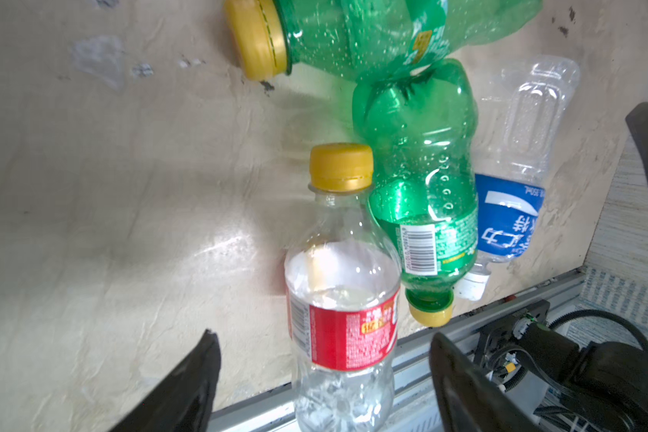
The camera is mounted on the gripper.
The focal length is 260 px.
**Question:** A scan reads the image's pixels row by row starting from the top. Which does it reach first, the barcode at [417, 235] or the green bottle at [368, 26]?
**Answer:** The green bottle.

**Question:** In image coordinates where y increases downward, which object has the bigger y value: the green bottle at [368, 26] or the barcode?
**Answer:** The barcode.

**Question:** Would a small move of the gripper to the camera's left take it farther from the barcode?
**Answer:** Yes.

